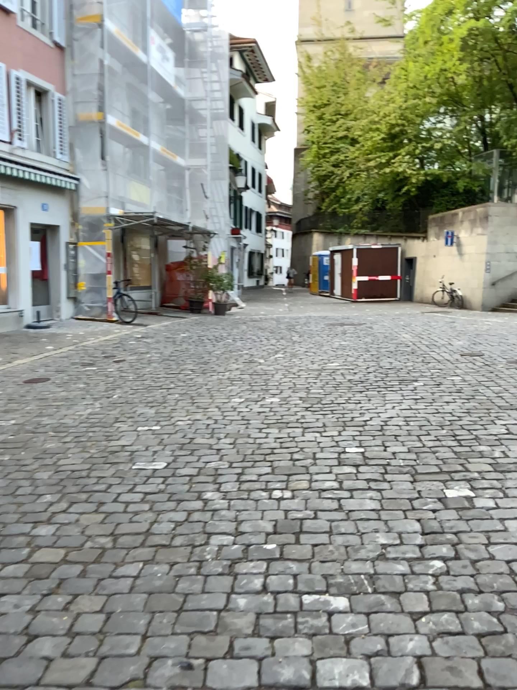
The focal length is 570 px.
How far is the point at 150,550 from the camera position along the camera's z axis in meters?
2.70

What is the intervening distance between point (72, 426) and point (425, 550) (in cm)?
324

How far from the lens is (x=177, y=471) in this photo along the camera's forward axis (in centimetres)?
370

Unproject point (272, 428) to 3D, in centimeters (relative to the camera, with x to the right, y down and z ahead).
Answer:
(10, 69, 459)

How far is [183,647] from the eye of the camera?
2004 mm

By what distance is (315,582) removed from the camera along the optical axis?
236 cm

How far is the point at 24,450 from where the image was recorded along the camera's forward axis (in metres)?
4.25

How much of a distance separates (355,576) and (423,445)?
178cm

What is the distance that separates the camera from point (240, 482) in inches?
137

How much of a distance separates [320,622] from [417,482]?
143cm

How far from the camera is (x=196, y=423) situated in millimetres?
4816

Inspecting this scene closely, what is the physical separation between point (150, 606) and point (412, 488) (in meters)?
1.66

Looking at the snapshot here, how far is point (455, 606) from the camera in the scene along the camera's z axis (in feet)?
7.09

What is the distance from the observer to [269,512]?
3.04m

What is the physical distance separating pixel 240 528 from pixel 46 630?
3.34ft

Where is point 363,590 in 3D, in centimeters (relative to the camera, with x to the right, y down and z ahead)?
(42, 99, 229)

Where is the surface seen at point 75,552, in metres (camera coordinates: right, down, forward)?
(-0.87, 0.99, 2.71)
